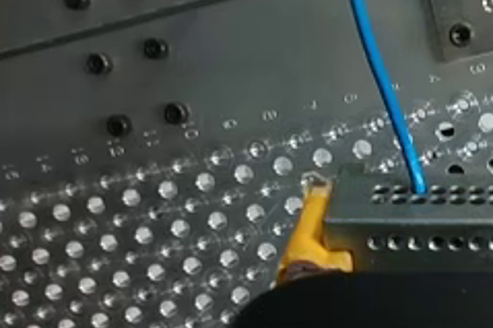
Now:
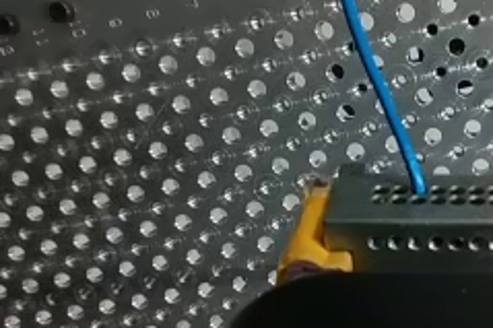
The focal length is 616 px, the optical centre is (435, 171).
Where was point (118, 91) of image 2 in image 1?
[229, 192]
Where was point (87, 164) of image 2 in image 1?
[191, 264]
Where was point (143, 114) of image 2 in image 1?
[253, 215]
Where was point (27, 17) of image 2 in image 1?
[139, 118]
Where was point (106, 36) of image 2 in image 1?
[219, 137]
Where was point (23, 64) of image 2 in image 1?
[132, 165]
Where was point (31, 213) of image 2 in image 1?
[130, 314]
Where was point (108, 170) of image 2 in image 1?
[213, 271]
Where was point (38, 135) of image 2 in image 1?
[142, 235]
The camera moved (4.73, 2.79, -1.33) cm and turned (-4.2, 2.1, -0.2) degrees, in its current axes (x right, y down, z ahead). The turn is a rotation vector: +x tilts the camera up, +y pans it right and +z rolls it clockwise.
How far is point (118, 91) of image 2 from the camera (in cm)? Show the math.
Match in image 1: (229, 192)
Lens distortion: small
With the camera's turn undone = (229, 192) rotated by (4.2, -2.1, 0.2) degrees = (204, 146)
Shift in x = 204 - 118 = 86 px
Pixels from centre = 204 - 435 = -231 px
Depth = (focal length * move right - pixels from centre * move ahead) / shift = (616 * 4.73 - (-231) * (-1.33)) / 86 = (2913.68 - 307.23) / 86 = 2606.45 / 86 = 30.3 cm
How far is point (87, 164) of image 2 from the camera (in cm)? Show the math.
Match in image 1: (191, 264)
Lens distortion: small
With the camera's turn undone = (191, 264) rotated by (4.2, -2.1, 0.2) degrees = (166, 218)
Shift in x = 166 - 87 = 79 px
Pixels from centre = 166 - 435 = -269 px
Depth = (focal length * move right - pixels from centre * move ahead) / shift = (616 * 4.73 - (-269) * (-1.33)) / 79 = (2913.68 - 357.77) / 79 = 2555.91 / 79 = 32.4 cm
